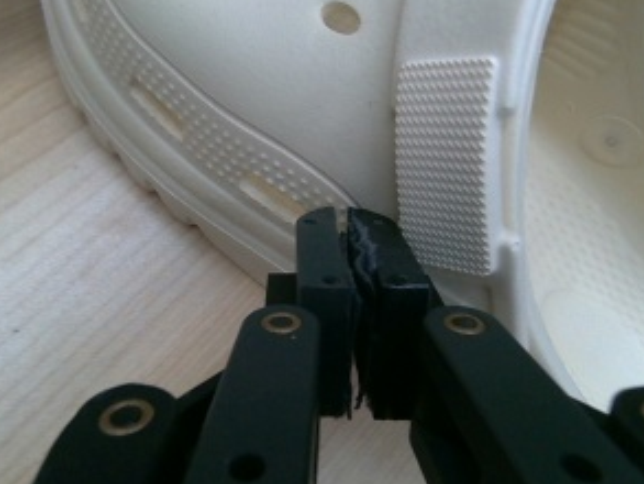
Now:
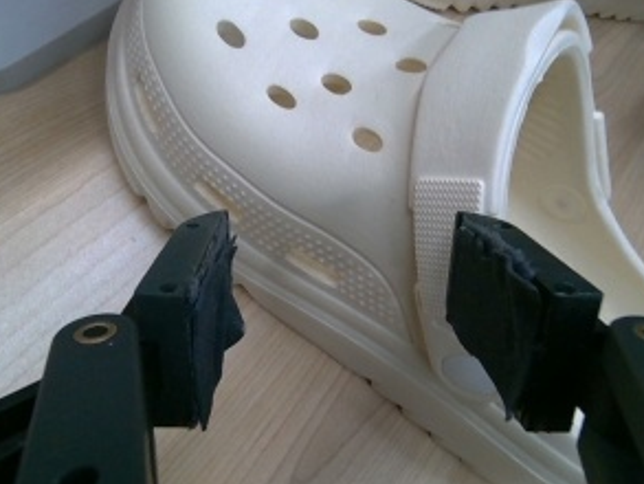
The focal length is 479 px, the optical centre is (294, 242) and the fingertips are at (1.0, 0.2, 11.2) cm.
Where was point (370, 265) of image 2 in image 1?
[341, 193]
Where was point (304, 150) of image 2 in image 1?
[256, 35]
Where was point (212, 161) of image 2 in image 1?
[144, 54]
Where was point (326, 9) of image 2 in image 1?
out of view
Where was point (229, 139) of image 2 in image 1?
[166, 21]
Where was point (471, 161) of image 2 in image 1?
[481, 30]
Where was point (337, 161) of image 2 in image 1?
[298, 49]
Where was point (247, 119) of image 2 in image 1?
out of view
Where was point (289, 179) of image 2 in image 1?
[236, 75]
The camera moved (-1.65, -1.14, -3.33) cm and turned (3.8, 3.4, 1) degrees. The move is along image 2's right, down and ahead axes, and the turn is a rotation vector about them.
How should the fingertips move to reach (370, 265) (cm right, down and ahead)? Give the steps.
In image 1: (341, 193)
Lens distortion: small
Corrected for the turn = (341, 193) rotated by (-3.8, -3.4, -1) degrees = (312, 225)
Shift in x = 312 − 370 = -58 px
Pixels from centre = 312 − 294 = 18 px
Depth = (focal length × move right − pixels from centre × move ahead) / shift = (479 × (-1.65) − 18 × (-3.33)) / (-58) = (-790.35 − (-59.94)) / (-58) = -730.41 / (-58) = 12.6 cm
Right of the camera = (x − centre x) × depth / focal length = (370 − 294) × 12.6 / 479 = 2.0 cm
Down from the camera = (y − centre y) × depth / focal length = (265 − 242) × 12.6 / 479 = 0.6 cm
Offset = (right, down, depth) − fingertips = (2.0, 0.6, 12.6) − (1.0, 0.2, 11.2) = (1.0, 0.4, 1.4) cm
If I closed now, would that point be between the fingertips? maybe
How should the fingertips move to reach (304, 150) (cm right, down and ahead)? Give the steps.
In image 1: (256, 35)
Lens distortion: small
Corrected for the turn = (256, 35) rotated by (-3.8, -3.4, -1) degrees = (225, 71)
Shift in x = 225 − 304 = -79 px
Pixels from centre = 225 − 294 = -69 px
Depth = (focal length × move right − pixels from centre × move ahead) / shift = (479 × (-1.65) − (-69) × (-3.33)) / (-79) = (-790.35 − 229.77) / (-79) = -1020.12 / (-79) = 12.9 cm
Right of the camera = (x − centre x) × depth / focal length = (304 − 294) × 12.9 / 479 = 0.3 cm
Down from the camera = (y − centre y) × depth / focal length = (150 − 242) × 12.9 / 479 = -2.5 cm
Offset = (right, down, depth) − fingertips = (0.3, -2.5, 12.9) − (1.0, 0.2, 11.2) = (-0.7, -2.7, 1.7) cm
If I closed now, would that point be between the fingertips? no
